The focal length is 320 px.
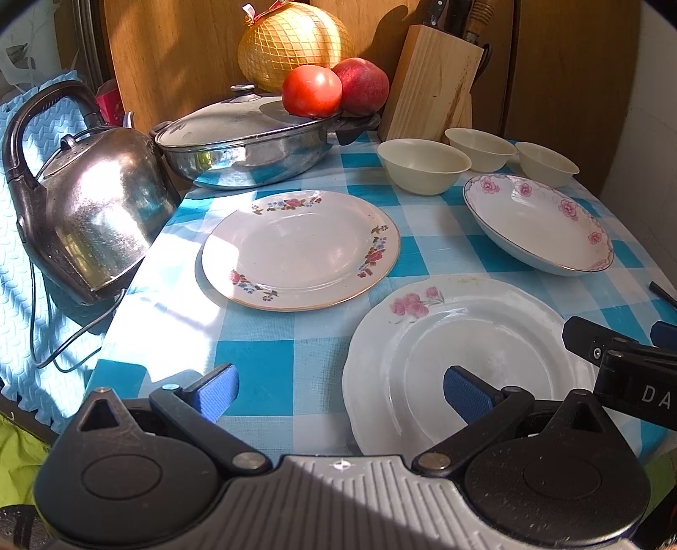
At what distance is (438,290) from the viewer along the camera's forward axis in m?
0.222

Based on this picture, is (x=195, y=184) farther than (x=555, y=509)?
Yes

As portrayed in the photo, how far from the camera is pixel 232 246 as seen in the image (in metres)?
0.271

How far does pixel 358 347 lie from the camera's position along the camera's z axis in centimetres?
19.0

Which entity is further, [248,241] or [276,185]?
[276,185]

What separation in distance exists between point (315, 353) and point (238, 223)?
16.3cm

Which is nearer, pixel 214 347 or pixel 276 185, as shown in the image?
pixel 214 347

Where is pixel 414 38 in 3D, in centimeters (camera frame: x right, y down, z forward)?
(10.9, -38.1, 34.7)

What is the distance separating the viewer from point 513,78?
0.423 m

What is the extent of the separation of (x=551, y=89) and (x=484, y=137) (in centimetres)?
24.6

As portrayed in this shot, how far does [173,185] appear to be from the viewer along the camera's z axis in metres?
0.380

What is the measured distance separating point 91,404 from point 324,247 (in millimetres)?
226

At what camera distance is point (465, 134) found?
43.0 cm

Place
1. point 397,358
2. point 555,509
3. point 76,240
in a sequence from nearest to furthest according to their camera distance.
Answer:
point 555,509
point 397,358
point 76,240

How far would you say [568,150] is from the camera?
1.719 feet

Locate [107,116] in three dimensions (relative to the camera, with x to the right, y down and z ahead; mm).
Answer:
(-531, -402, 481)

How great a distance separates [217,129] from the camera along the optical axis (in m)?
0.297

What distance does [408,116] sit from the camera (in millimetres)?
432

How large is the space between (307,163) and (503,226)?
0.242 m

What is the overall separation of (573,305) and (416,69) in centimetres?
38.6

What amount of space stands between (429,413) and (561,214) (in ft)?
1.011

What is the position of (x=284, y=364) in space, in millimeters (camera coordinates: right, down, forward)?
(-37, 46, 199)

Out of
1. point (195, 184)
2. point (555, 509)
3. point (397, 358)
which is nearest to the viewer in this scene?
point (555, 509)
